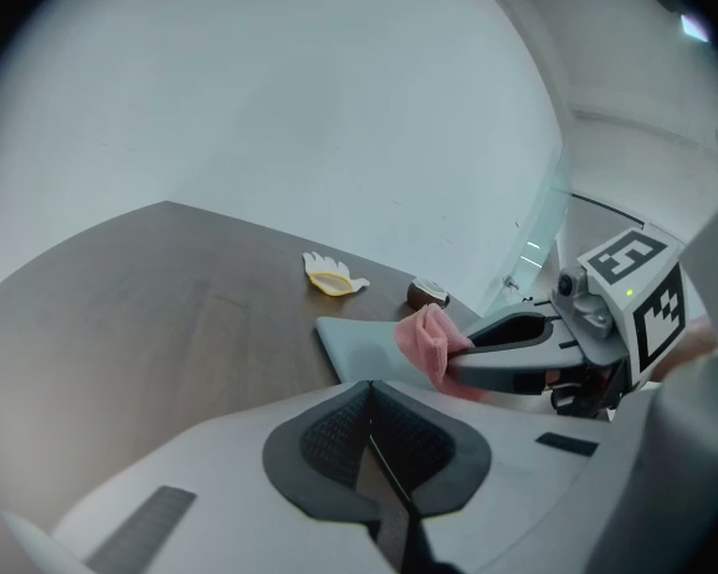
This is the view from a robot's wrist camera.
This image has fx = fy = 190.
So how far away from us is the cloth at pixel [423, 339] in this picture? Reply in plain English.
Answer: The cloth at pixel [423, 339] has a depth from the camera of 13.7cm.
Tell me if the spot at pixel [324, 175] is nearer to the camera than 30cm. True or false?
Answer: False
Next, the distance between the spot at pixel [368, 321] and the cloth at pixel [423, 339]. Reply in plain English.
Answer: The distance separating the spot at pixel [368, 321] and the cloth at pixel [423, 339] is roughly 17.5cm.
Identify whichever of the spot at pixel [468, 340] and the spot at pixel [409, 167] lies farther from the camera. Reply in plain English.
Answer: Of the spot at pixel [468, 340] and the spot at pixel [409, 167], the one with the larger depth is the spot at pixel [409, 167].
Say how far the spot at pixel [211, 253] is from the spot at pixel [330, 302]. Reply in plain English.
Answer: The spot at pixel [211, 253] and the spot at pixel [330, 302] sit about 22.7cm from each other.
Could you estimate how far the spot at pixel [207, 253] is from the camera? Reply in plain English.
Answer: In camera coordinates, the spot at pixel [207, 253] has a depth of 27.1cm.
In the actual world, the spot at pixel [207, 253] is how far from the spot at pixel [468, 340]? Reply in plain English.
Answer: The actual distance between the spot at pixel [207, 253] and the spot at pixel [468, 340] is close to 38.7cm.
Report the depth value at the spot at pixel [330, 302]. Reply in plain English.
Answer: From where the picture was taken, the spot at pixel [330, 302] is about 31.3cm away.
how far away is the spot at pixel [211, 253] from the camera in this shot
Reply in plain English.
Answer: Measured from the camera, the spot at pixel [211, 253] is 28.1cm away.
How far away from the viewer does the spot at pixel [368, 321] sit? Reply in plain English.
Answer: The camera is separated from the spot at pixel [368, 321] by 30.8cm.
